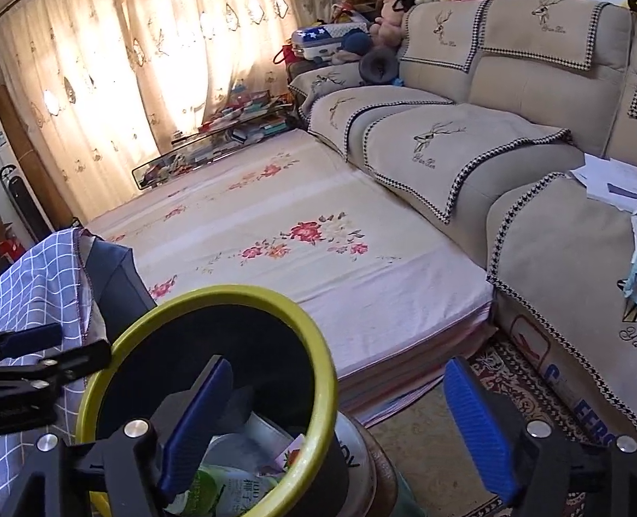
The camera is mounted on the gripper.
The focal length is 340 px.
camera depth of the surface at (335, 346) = 31 inches
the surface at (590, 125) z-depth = 30 inches
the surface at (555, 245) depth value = 22 inches
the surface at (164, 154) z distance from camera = 91 inches
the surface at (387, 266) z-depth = 38 inches
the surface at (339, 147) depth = 61 inches
